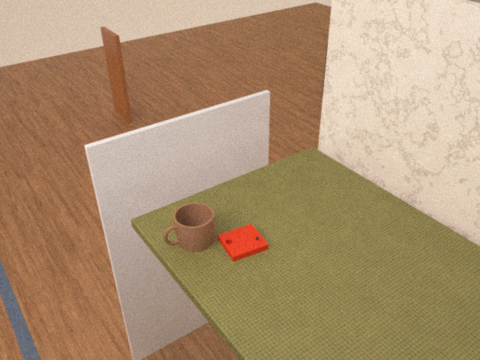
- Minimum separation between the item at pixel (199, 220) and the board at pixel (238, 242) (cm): 0.9 cm
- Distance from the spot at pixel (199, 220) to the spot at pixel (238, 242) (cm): 12.3 cm
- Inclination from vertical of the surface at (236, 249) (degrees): 90°
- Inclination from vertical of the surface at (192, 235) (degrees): 1°
